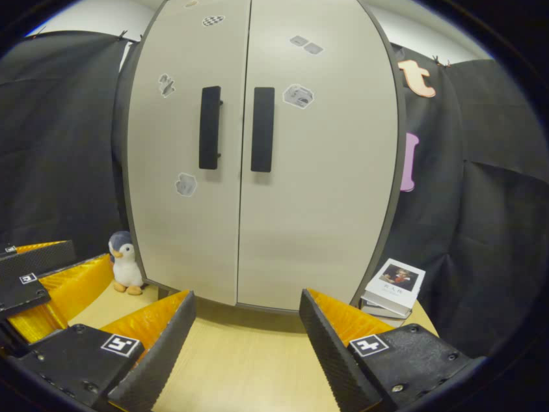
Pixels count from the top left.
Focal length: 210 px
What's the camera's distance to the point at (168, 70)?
approximately 25.6cm

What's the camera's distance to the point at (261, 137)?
approximately 25.4cm

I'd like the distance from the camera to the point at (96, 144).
approximately 64.2cm

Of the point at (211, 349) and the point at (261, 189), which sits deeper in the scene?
the point at (211, 349)

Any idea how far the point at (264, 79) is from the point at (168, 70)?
approximately 17.8cm

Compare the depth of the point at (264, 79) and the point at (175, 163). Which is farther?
the point at (175, 163)

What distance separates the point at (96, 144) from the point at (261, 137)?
approximately 89.0cm

